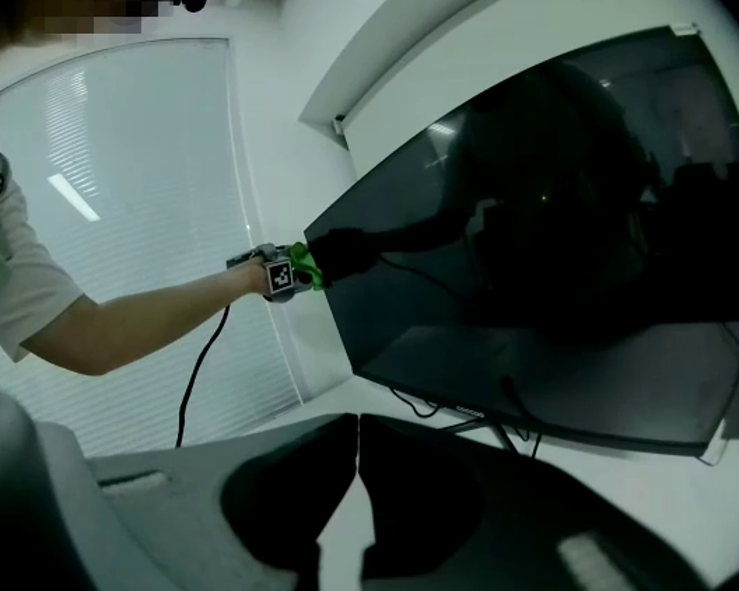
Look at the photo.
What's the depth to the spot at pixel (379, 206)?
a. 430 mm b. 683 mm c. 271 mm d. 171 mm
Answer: c
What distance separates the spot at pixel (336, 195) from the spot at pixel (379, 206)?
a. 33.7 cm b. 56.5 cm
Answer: b
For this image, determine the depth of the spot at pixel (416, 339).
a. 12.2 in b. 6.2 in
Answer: a
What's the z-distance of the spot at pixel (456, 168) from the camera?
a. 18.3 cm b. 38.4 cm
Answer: a
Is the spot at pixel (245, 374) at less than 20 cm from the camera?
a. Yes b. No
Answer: b
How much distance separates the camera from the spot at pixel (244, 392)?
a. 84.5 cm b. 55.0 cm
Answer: b
